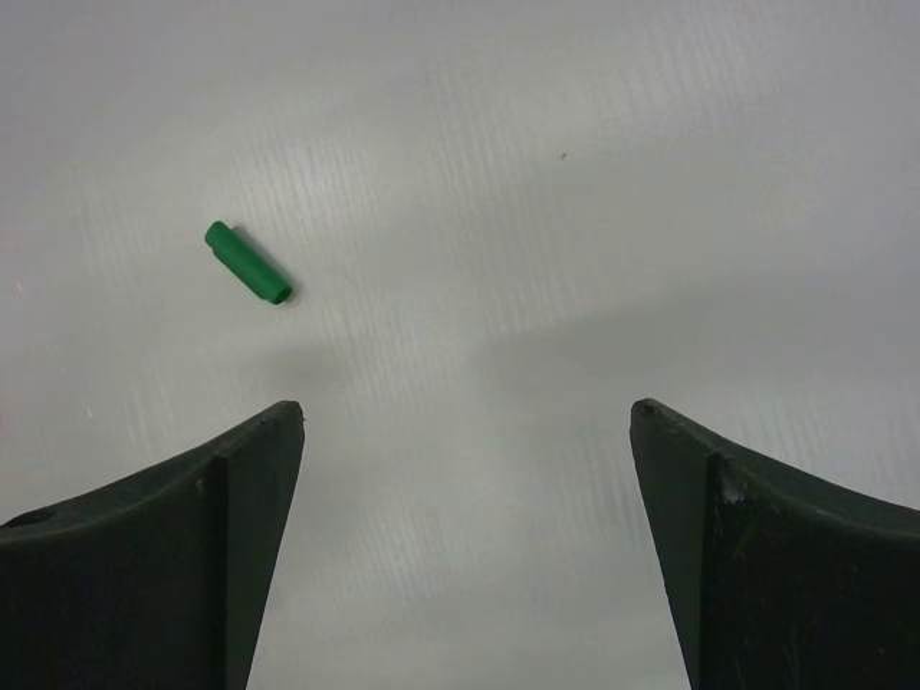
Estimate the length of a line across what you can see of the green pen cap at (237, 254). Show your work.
True span ≈ 4.3 cm
Opposite edges: (210, 229), (285, 299)
Apparent span = √((285 − 210)² + (299 − 229)²) = 103 px
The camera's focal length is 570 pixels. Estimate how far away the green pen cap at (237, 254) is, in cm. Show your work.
Depth = focal length × true span / apparent span = 570 × 4.3 / 103 = 23.8 cm
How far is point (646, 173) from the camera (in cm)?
19.9
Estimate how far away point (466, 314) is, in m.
0.22
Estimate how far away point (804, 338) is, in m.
0.19
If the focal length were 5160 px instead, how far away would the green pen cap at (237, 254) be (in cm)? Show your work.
Depth = focal length × true span / apparent span = 5160 × 4.3 / 103 = 215.4 cm
